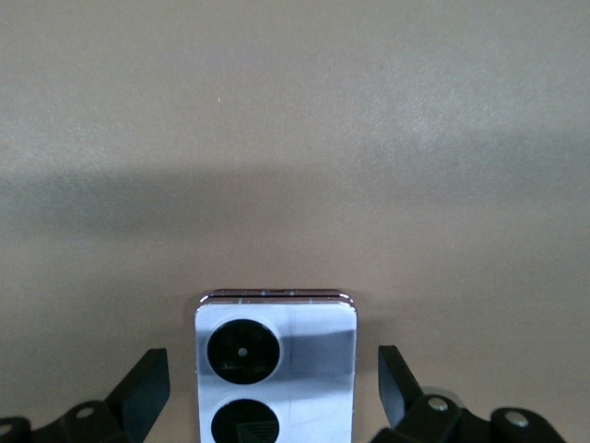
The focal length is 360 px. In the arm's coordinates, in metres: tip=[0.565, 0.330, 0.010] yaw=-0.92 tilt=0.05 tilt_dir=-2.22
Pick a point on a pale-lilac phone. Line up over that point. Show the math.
Pale-lilac phone: pixel (277, 370)
Going straight down, the gripper lands at: (273, 353)
Error right in the image ≈ 0.001 m
Error up in the image ≈ -0.005 m
Image right, in the arm's axes = (cos(yaw), sin(yaw)) = (cos(-0.92), sin(-0.92)) = (0.606, -0.796)
Image up, in the arm's axes = (-sin(yaw), cos(yaw)) = (0.796, 0.606)
Move = error right · image right + error up · image up = 0.001 · (0.606, -0.796) + (-0.005) · (0.796, 0.606) = (-0.003, -0.004) m
Target = tip + move = (0.565, 0.330) + (-0.003, -0.004) = (0.562, 0.326) m
Distance to move = √((-0.003)² + (-0.004)²) = 0.005 m
Lined up already (within 0.02 m)? 0.005 < 0.02, so yes
